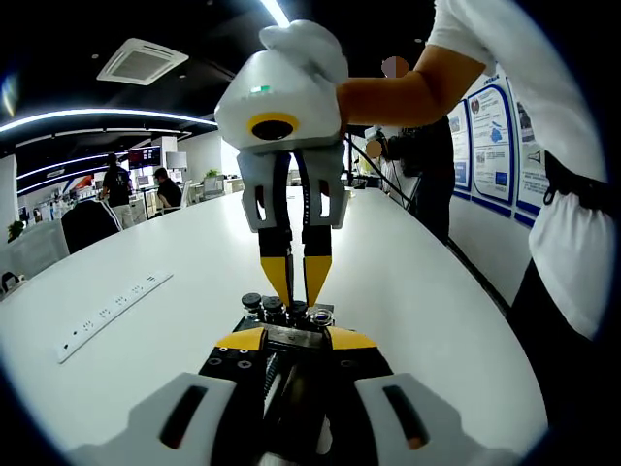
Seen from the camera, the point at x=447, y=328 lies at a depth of 0.186 m.
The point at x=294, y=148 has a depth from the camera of 0.138 m.
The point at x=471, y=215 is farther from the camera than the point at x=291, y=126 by 1.610 m.
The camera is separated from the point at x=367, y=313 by 0.238 m.
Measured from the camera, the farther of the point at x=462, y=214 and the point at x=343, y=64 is the point at x=462, y=214.
